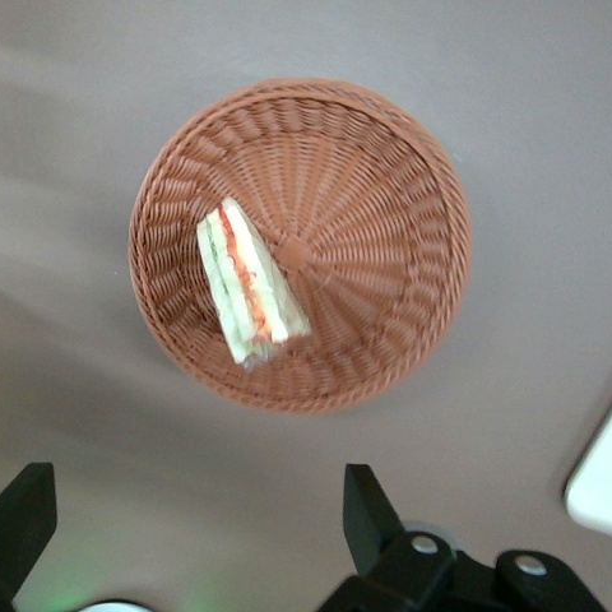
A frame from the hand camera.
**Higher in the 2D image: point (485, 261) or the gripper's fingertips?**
Point (485, 261) is higher in the 2D image.

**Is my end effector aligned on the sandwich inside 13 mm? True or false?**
False.

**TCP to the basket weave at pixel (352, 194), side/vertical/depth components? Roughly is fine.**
Estimate: 115 mm to the right, 110 mm up and 305 mm forward.

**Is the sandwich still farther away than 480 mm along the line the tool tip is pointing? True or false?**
False.

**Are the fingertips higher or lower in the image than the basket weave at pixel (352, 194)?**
In the image, the fingertips appear lower than the basket weave at pixel (352, 194).

